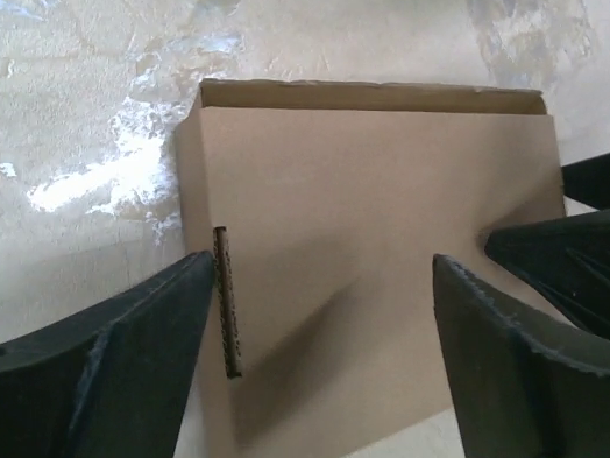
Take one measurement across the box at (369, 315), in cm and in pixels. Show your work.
Actual size ≈ 14.2 cm
Edges: (369, 84), (369, 443)
Apparent size = 443 − 84 = 359 px
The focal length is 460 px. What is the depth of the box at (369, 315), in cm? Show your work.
Depth = focal length × actual size / apparent size = 460 × 14.2 / 359 = 18.2 cm
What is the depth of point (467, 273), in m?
0.122
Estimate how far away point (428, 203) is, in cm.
19.9
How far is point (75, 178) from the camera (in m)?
0.158
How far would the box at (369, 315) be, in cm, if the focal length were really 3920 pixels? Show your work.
Depth = focal length × actual size / apparent size = 3920 × 14.2 / 359 = 155.1 cm
